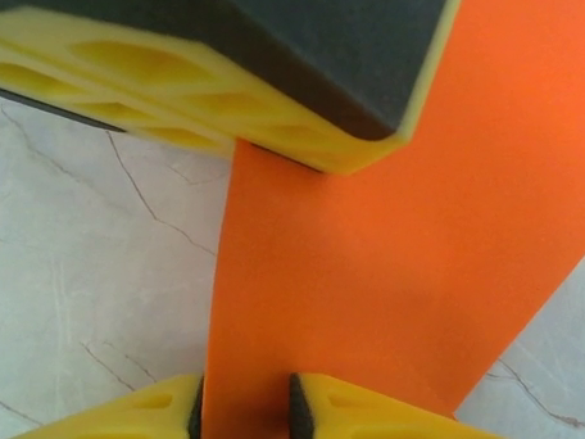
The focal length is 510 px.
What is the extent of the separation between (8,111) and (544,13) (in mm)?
139

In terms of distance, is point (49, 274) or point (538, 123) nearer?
point (49, 274)

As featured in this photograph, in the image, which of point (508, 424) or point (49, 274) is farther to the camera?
point (508, 424)

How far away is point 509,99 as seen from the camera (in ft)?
0.43

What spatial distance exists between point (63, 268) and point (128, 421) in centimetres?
4.8

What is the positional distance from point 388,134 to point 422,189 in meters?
0.07

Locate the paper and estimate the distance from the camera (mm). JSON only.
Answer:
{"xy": [416, 222], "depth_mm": 118}

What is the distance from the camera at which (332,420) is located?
7.2 centimetres

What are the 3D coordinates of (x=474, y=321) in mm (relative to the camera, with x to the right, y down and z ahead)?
(43, 24, 124)

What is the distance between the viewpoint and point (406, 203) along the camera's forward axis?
0.382 ft

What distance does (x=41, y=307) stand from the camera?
10.2cm

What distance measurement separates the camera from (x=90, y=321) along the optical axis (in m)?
0.10

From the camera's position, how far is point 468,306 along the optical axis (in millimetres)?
124

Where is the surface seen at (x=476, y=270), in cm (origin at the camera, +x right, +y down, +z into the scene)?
(4.4, 1.2, 12.5)

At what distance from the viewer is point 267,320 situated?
0.10 m

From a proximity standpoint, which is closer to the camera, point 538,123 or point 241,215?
point 241,215

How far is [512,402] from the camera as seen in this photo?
0.417 feet

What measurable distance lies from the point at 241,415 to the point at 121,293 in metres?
0.04
